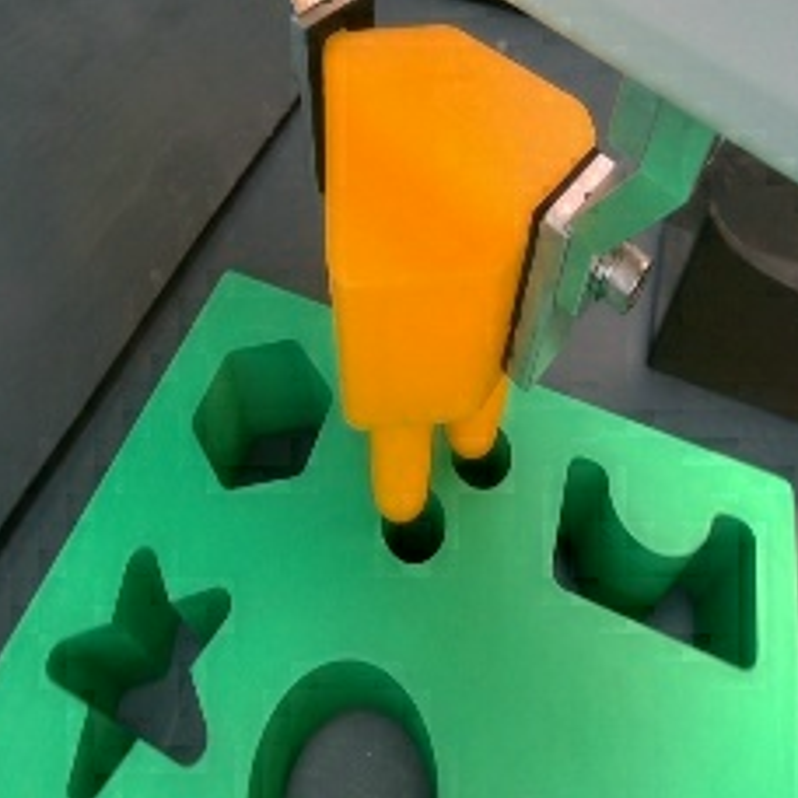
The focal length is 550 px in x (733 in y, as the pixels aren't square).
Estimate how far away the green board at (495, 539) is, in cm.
18.5
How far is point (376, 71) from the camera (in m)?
0.132
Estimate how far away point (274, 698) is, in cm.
16.1
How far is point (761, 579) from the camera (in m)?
0.173
